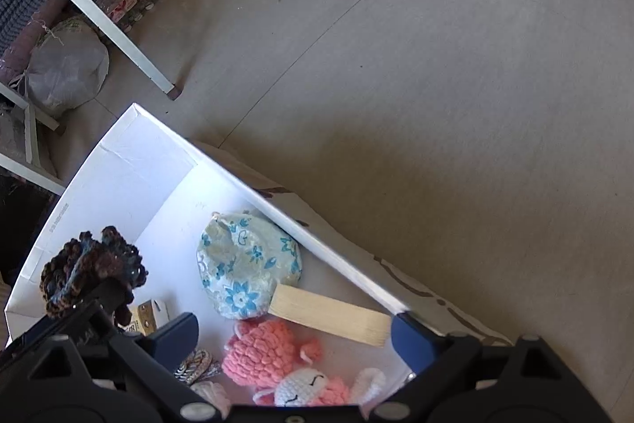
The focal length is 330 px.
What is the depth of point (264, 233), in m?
0.269
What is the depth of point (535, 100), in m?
0.422
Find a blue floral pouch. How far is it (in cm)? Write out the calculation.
Position in the image: (245, 254)
Endpoints: (247, 213), (251, 317)
Apparent size = √((251 − 247)² + (317 − 213)²) = 104 px
True size ≈ 8.6 cm
Depth = focal length × true size / apparent size = 330 × 8.6 / 104 = 27.3 cm
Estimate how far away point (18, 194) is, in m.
0.601
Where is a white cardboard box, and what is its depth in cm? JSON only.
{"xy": [146, 182], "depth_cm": 31.6}
